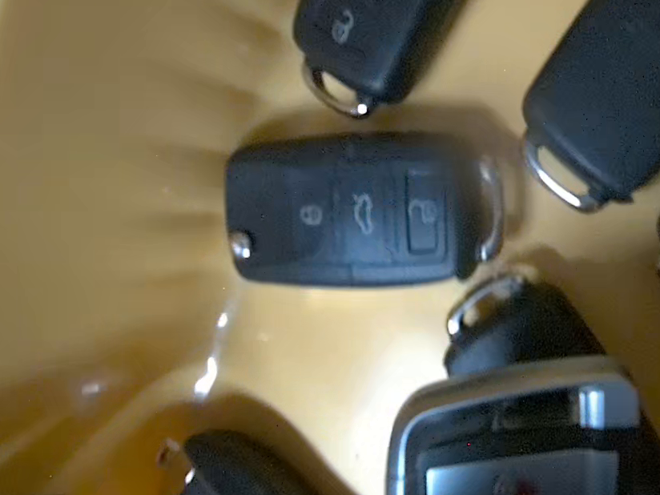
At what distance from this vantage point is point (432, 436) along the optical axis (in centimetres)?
7.6

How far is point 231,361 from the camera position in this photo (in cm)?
16.2

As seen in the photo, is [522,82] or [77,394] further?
[77,394]

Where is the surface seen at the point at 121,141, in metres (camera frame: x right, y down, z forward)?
(-0.039, -0.020, 0.124)

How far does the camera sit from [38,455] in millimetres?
140

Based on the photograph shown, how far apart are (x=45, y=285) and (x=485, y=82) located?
100 millimetres

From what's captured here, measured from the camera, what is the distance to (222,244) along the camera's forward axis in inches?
6.02

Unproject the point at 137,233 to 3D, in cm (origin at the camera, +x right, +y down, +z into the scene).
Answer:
(-4.0, -0.3, 13.6)

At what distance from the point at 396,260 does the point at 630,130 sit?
5.5cm

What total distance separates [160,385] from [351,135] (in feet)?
0.264

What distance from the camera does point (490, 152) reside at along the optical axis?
0.124 metres

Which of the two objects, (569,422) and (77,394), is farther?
(77,394)

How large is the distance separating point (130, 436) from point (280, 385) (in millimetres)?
37

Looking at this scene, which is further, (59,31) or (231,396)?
(231,396)

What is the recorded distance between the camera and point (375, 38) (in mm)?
118

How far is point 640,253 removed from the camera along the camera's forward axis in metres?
0.108

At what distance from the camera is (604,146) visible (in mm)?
97

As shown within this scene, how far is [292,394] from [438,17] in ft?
0.323

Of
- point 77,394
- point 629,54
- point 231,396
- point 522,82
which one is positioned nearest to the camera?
point 629,54

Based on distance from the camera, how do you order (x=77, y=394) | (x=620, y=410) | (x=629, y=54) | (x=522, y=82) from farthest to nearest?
(x=77, y=394), (x=522, y=82), (x=629, y=54), (x=620, y=410)

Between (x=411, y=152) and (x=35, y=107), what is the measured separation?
6.6 centimetres

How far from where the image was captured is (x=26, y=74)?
10.8cm

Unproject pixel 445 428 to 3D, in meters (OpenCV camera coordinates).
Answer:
(0.017, 0.024, 0.075)
